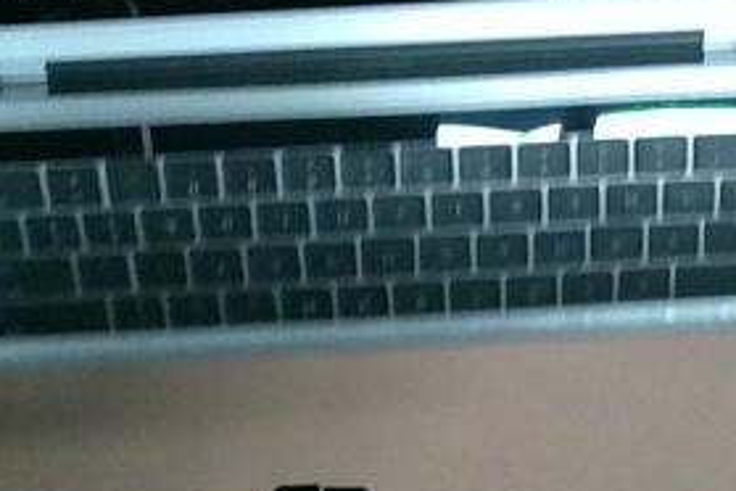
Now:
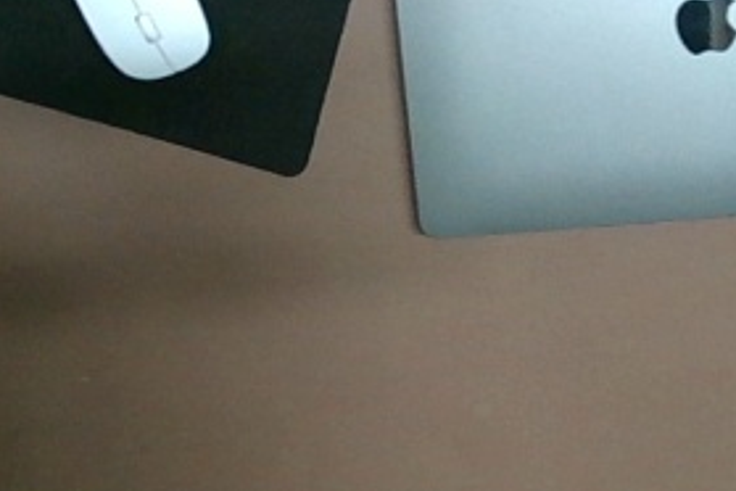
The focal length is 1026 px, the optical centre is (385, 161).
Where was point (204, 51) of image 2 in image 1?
out of view
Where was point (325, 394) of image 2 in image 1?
out of view
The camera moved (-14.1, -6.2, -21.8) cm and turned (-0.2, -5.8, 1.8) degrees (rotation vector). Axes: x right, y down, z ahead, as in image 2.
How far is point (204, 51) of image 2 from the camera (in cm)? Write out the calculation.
In image 1: out of view, so can't triangulate
Depth by eye ≈ 53.8 cm
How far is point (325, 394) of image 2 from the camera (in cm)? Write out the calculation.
In image 1: out of view, so can't triangulate
Depth by eye ≈ 58.4 cm
